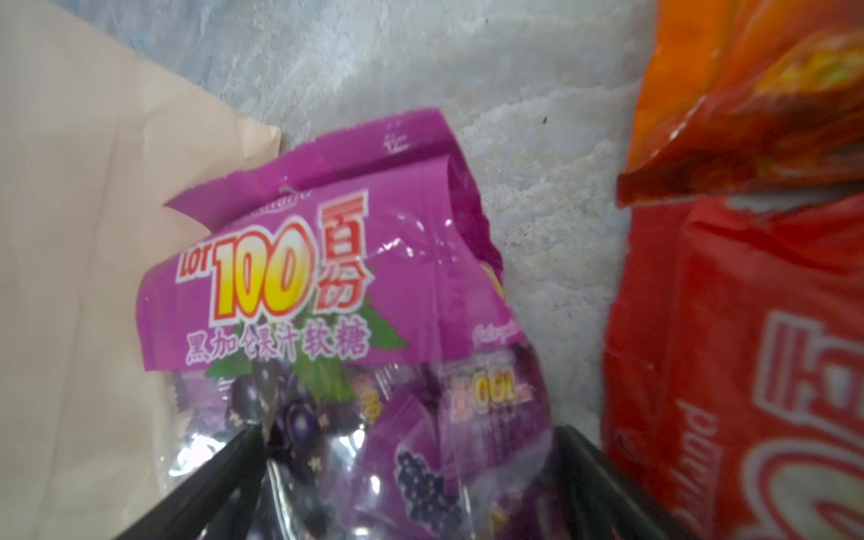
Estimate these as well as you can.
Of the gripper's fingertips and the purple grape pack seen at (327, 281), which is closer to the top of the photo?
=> the purple grape pack seen at (327, 281)
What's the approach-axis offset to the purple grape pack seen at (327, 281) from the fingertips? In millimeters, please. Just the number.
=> 10
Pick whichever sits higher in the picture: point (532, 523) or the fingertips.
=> the fingertips
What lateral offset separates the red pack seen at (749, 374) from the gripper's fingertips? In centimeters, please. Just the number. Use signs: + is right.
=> +6.4
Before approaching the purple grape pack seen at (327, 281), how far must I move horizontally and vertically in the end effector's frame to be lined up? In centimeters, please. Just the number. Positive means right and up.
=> (-2.4, +4.9)
